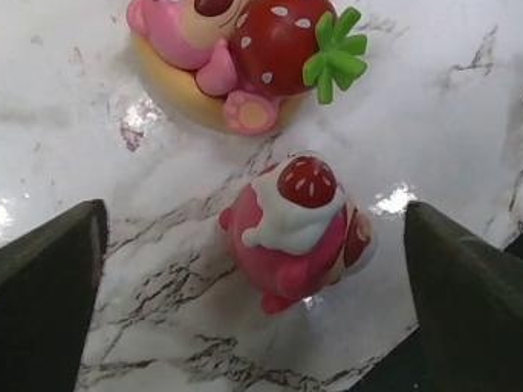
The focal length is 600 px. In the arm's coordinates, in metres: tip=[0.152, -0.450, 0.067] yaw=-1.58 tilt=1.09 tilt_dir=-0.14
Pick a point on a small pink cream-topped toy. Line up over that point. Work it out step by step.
Small pink cream-topped toy: pixel (295, 228)
Going straight down, the gripper lands at: (253, 219)
Gap right in the image ≈ 0.008 m
Gap up in the image ≈ -0.003 m
Image right, in the arm's axes = (cos(yaw), sin(yaw)) = (cos(-1.58), sin(-1.58)) = (-0.009, -1.000)
Image up, in the arm's axes = (-sin(yaw), cos(yaw)) = (1.000, -0.009)
Move = gap right × image right + gap up × image up = 0.008 × (-0.009, -1.000) + (-0.003) × (1.000, -0.009) = (-0.003, -0.008) m
Target = tip + move = (0.152, -0.450) + (-0.003, -0.008) = (0.149, -0.458) m
Length of the move = √((-0.003)² + (-0.008)²) = 0.009 m
Already lined up (within 0.02 m)? 0.009 < 0.02, so yes
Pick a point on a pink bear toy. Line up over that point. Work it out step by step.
Pink bear toy: pixel (230, 29)
Going straight down, the gripper lands at: (253, 219)
Gap right in the image ≈ -0.004 m
Gap up in the image ≈ 0.053 m
Image right, in the arm's axes = (cos(yaw), sin(yaw)) = (cos(-1.58), sin(-1.58)) = (-0.009, -1.000)
Image up, in the arm's axes = (-sin(yaw), cos(yaw)) = (1.000, -0.009)
Move = gap right × image right + gap up × image up = -0.004 × (-0.009, -1.000) + 0.053 × (1.000, -0.009) = (0.053, 0.004) m
Target = tip + move = (0.152, -0.450) + (0.053, 0.004) = (0.205, -0.446) m
Length of the move = √(0.053² + 0.004²) = 0.053 m
Already lined up (within 0.02 m)? 0.053 ≥ 0.02, so no
